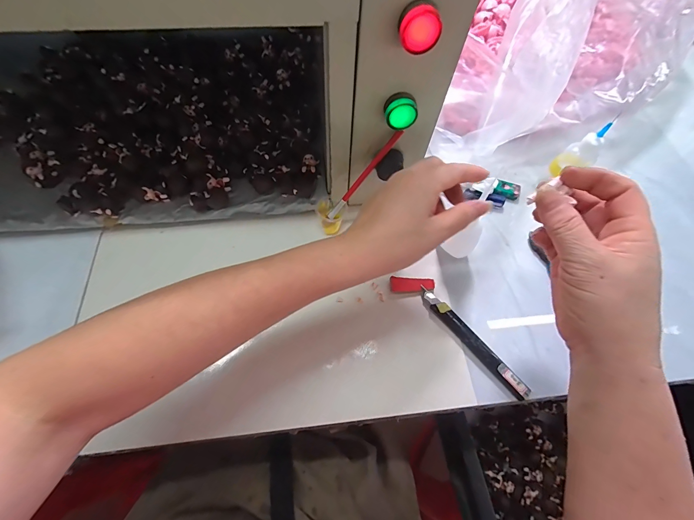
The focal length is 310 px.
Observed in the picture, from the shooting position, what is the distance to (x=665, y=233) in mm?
413

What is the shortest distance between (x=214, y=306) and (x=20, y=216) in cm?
35.6

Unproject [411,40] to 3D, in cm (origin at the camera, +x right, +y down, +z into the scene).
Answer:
(4.5, -15.3, 21.7)

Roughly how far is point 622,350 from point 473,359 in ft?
0.45

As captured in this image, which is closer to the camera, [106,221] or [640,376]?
[640,376]

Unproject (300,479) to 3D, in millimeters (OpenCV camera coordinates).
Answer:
(-53, 250, 357)

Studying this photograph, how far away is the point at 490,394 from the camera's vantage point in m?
0.30

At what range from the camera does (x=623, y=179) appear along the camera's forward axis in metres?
0.22

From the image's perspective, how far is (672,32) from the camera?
1.403 ft

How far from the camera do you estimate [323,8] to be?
0.21 meters

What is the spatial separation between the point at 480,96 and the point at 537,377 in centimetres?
36.9

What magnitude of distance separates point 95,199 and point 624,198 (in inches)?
19.54

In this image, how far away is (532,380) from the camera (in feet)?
1.01

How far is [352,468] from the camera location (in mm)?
387

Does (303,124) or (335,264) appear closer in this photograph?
(335,264)

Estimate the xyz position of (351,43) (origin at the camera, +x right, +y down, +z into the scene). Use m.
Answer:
(0.003, -0.159, 0.230)

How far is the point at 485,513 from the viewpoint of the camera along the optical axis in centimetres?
41.4

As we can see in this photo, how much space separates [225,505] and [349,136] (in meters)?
0.41

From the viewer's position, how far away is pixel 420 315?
0.34m

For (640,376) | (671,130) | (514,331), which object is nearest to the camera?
(640,376)

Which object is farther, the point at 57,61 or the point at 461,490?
the point at 461,490

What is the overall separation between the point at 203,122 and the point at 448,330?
1.271ft

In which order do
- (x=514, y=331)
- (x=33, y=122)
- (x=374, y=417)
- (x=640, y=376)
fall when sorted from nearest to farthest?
(x=640, y=376), (x=374, y=417), (x=514, y=331), (x=33, y=122)
